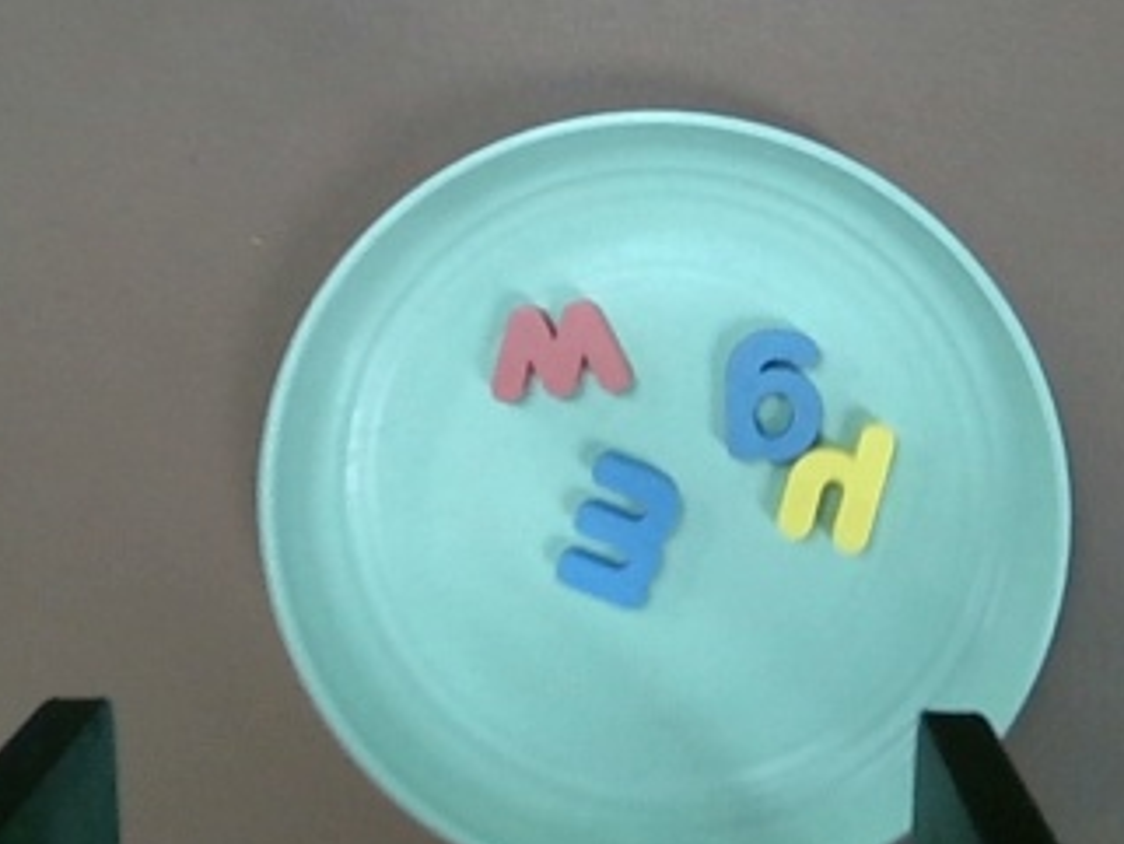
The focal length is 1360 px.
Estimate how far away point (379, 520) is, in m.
0.359
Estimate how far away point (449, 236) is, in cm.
34.6
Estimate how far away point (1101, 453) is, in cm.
34.7
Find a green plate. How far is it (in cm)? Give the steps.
Position in the image: (688, 747)
Edges: (382, 785), (939, 228)
Size in pixels = √((939 - 382)² + (785 - 228)²) = 788 px
Physical size ≈ 19.7 cm
Distance = focal length · physical size / size in pixels = 1360 · 19.7 / 788 = 34.0 cm
